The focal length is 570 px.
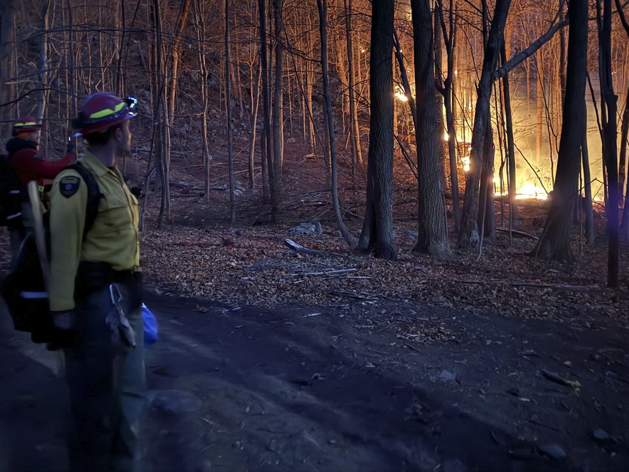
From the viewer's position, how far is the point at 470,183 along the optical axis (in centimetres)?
1312

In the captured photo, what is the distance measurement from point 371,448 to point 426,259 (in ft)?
25.4

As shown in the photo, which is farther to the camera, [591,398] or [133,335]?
[591,398]

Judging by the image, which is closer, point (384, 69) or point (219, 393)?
point (219, 393)

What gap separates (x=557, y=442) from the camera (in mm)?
4125

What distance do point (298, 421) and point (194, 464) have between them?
3.05 feet

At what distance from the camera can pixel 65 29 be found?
8.61 m

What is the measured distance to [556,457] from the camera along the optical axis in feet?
12.9

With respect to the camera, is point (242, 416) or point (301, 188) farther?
point (301, 188)

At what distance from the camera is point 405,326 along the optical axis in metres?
6.58

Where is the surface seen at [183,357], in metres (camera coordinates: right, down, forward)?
(-1.26, 1.17, 5.48)

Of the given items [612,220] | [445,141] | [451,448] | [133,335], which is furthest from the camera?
[445,141]

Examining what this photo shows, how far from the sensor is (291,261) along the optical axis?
9890 mm

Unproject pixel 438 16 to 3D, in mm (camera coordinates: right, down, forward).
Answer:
(3198, -5706, 14980)

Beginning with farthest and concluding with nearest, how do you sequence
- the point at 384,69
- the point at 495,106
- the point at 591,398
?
1. the point at 495,106
2. the point at 384,69
3. the point at 591,398

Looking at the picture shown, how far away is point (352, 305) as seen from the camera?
7363mm

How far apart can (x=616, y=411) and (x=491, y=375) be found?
1.01 meters

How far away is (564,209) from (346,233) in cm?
455

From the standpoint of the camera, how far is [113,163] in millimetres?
3017

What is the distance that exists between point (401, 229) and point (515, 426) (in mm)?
12066

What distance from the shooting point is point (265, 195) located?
17.8 meters

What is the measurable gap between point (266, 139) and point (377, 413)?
45.0ft

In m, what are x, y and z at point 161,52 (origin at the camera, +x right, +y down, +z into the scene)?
(-3.75, -4.50, 13.87)
